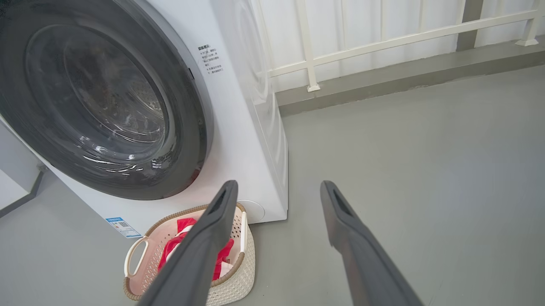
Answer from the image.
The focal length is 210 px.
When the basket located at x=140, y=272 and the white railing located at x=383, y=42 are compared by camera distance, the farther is the white railing.
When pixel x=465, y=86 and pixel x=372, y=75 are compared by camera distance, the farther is pixel x=372, y=75.
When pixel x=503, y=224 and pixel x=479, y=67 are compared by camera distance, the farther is pixel x=479, y=67.
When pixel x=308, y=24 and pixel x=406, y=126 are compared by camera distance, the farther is pixel x=308, y=24.
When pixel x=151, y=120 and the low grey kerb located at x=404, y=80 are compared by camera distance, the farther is the low grey kerb located at x=404, y=80.
